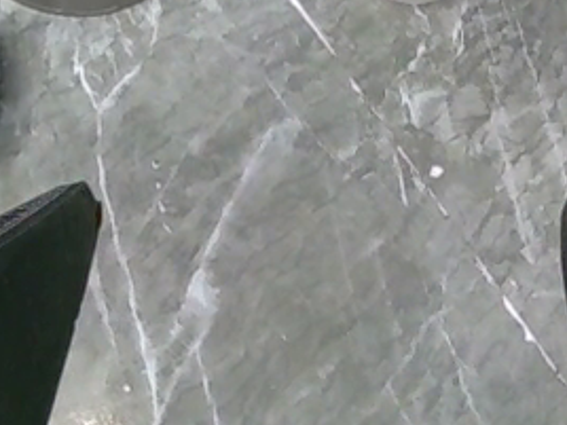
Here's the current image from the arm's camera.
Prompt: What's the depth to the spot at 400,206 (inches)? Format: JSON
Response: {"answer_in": 14.9}

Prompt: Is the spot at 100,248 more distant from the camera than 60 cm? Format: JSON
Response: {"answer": false}

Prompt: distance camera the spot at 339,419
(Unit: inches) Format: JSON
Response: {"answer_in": 13.6}

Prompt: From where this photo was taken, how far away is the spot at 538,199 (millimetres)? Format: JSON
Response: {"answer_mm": 387}

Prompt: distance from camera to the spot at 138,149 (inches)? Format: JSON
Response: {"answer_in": 14.7}

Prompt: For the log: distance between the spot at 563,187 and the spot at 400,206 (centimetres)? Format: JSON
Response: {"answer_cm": 8.3}

